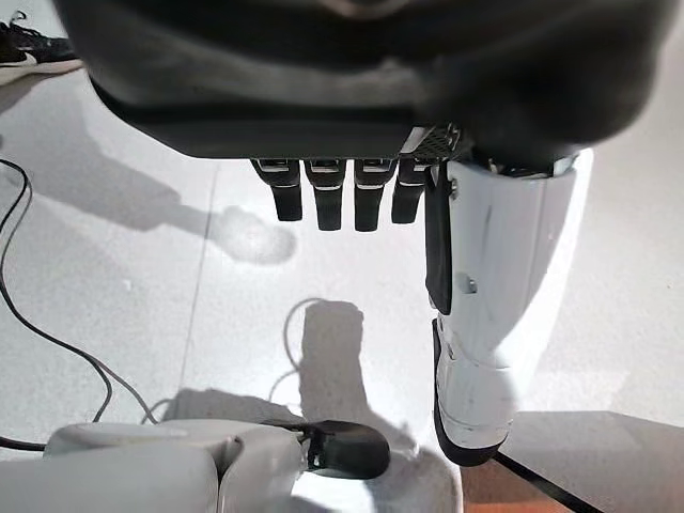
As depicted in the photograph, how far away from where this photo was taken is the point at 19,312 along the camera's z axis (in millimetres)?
509

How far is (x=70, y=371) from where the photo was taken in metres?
0.479

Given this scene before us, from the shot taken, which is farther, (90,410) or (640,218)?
(640,218)

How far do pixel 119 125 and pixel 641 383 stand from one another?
1.020 metres

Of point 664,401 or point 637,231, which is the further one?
point 637,231

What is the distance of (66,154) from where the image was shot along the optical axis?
25.25 inches

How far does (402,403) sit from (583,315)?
336 millimetres

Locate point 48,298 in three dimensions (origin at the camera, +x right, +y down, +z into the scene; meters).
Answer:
(-0.459, 0.070, 0.521)

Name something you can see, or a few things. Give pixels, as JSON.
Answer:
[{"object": "black-and-white shoe", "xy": [27, 47]}, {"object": "thin black cable", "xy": [46, 335]}]

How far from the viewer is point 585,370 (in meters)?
0.531

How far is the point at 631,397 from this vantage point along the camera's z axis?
0.520 metres

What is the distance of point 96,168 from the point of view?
0.632 m

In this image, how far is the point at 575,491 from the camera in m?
0.463

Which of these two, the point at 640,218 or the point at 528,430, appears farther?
the point at 640,218

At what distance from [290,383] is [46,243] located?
46.1 cm

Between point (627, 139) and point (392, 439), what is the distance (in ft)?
2.611

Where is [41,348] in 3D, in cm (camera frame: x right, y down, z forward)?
(-44.2, 13.7, 48.9)

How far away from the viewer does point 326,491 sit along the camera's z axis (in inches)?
17.33
